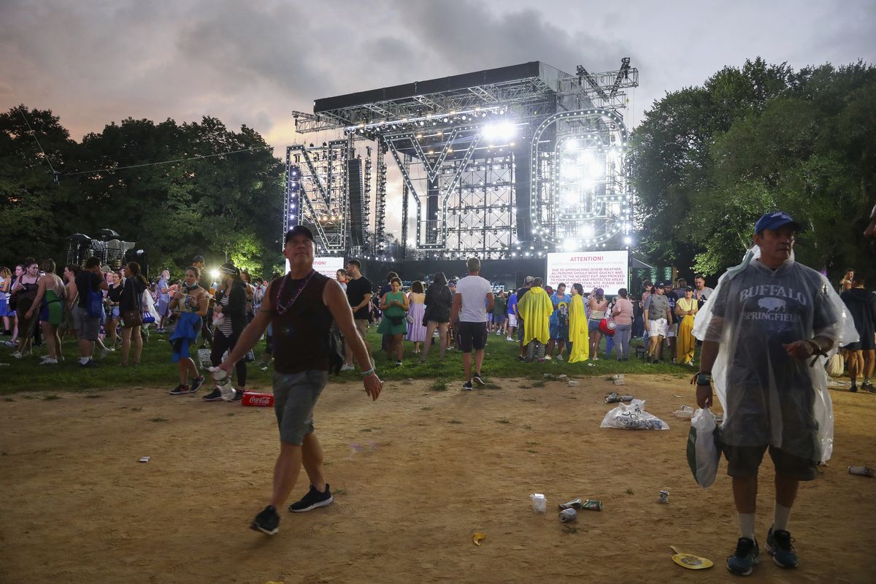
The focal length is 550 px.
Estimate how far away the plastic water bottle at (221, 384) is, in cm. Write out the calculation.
Edges: (220, 367), (226, 401)
Actual size ≈ 22.2 cm
Size in the image = √((226 - 220)² + (401 - 367)²) = 35 px
Distance = focal length · actual size / size in the image = 550 · 22.2 / 35 = 348.9 cm
